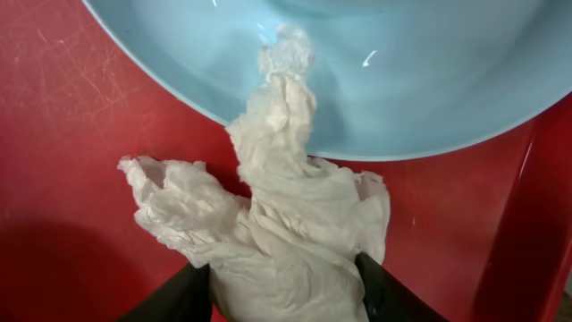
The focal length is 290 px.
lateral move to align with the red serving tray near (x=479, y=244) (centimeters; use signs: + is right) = +8
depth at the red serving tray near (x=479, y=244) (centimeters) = 11
